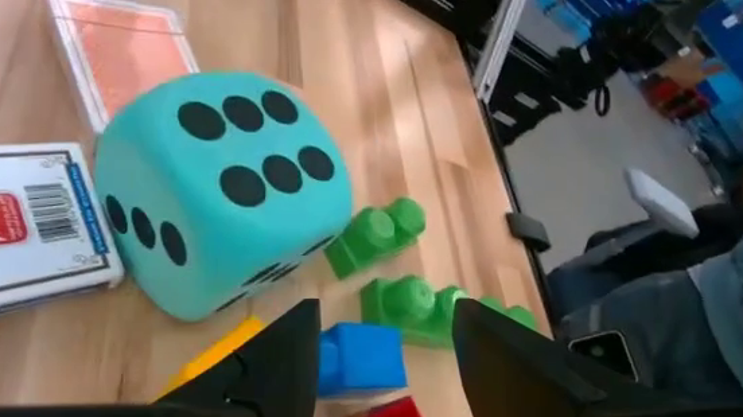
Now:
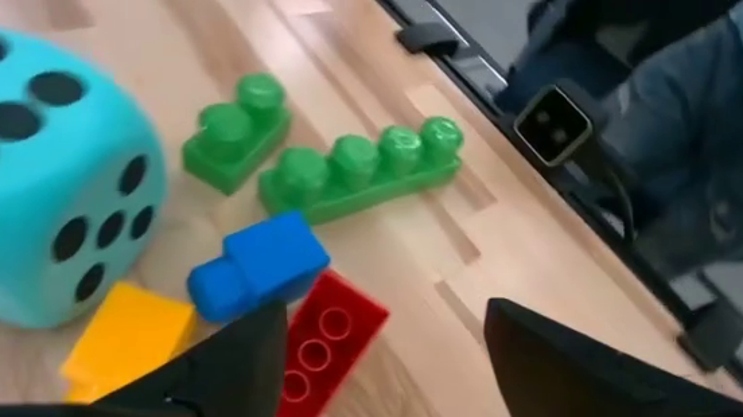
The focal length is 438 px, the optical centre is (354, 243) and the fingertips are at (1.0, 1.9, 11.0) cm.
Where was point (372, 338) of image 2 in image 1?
out of view
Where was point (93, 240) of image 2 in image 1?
[264, 277]
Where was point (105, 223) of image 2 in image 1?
[278, 269]
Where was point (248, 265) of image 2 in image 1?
[348, 355]
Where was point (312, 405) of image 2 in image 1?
out of view
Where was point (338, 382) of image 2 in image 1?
out of view
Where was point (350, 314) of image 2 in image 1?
out of view
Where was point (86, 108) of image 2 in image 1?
[328, 189]
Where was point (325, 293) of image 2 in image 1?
out of view
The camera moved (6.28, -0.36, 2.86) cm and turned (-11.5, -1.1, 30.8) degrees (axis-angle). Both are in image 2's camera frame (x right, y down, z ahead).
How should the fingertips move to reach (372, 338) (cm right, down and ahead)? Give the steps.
Match in image 1: out of view, so can't triangulate
Depth by eye ~ 17.4 cm
Right of the camera = (x - centre x) * depth / focal length = (372 - 354) * 17.4 / 438 = 0.7 cm
Down from the camera = (y - centre y) * depth / focal length = (338 - 243) * 17.4 / 438 = 3.8 cm
From the fingertips = (right, down, depth) - fingertips = (0.7, 3.8, 17.4) - (1.0, 1.9, 11.0) = (-0.3, 1.9, 6.4) cm
Would the fingertips close on that exact spot? no
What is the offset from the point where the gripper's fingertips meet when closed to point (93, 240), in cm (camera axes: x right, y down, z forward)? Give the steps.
Match in image 1: (264, 277)
Lens distortion: small
Without the rotation = (264, 277) rotated by (11.5, 1.1, -30.8) degrees = (280, 232)
Shift in x = 280 - 93 = 187 px
Pixels from centre = 280 - 354 = -74 px
Depth = (focal length * move right - pixels from centre * move ahead) / shift = (438 * 6.28 - (-74) * 2.86) / 187 = (2750.64 - (-211.64)) / 187 = 2962.28 / 187 = 15.8 cm
Right of the camera = (x - centre x) * depth / focal length = (93 - 354) * 15.8 / 438 = -9.4 cm
Down from the camera = (y - centre y) * depth / focal length = (240 - 243) * 15.8 / 438 = -0.1 cm
From the fingertips = (right, down, depth) - fingertips = (-9.4, -0.1, 15.8) - (1.0, 1.9, 11.0) = (-10.4, -2.0, 4.8) cm
Would the fingertips close on that exact spot? no
